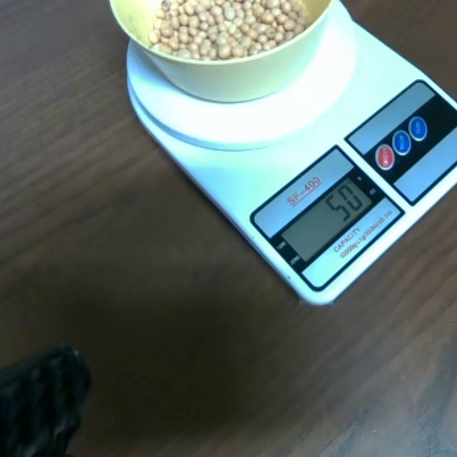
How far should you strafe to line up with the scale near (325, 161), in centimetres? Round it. right: 2 centimetres
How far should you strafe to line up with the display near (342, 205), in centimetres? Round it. right: 3 centimetres
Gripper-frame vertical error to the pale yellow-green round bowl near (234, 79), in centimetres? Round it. up: 4 centimetres
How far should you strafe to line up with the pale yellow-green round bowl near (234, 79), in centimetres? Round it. left: 3 centimetres
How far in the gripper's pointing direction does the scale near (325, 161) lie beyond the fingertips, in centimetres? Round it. 16 centimetres
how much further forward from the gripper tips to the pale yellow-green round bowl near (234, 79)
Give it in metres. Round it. 0.15 metres
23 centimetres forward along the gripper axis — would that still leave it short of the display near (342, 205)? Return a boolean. false
